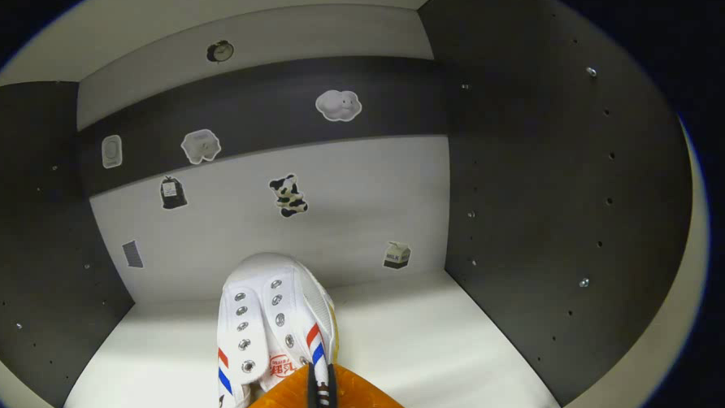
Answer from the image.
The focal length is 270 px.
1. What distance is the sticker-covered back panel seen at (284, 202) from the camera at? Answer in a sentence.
From the viewpoint of this photo, the sticker-covered back panel seen at (284, 202) is 29.4 cm away.
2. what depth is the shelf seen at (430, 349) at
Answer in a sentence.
The z-distance from the camera to the shelf seen at (430, 349) is 21.7 cm.
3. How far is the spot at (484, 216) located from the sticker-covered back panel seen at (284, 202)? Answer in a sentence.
The 3D distance between the spot at (484, 216) and the sticker-covered back panel seen at (284, 202) comes to 22.7 cm.
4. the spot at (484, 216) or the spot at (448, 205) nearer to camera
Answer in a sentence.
The nearer to the camera, of the spot at (484, 216) and the spot at (448, 205), is the spot at (484, 216).
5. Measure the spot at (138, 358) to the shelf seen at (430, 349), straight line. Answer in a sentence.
Going straight from the spot at (138, 358) to the shelf seen at (430, 349) covers 34.3 cm.
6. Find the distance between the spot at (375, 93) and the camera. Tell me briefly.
The spot at (375, 93) sits 28.3 cm from the camera.
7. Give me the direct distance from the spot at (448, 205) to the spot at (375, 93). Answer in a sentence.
The 3D distance between the spot at (448, 205) and the spot at (375, 93) comes to 18.7 cm.
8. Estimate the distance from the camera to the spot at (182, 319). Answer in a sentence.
The spot at (182, 319) lies at roughly 25.3 cm from the camera.
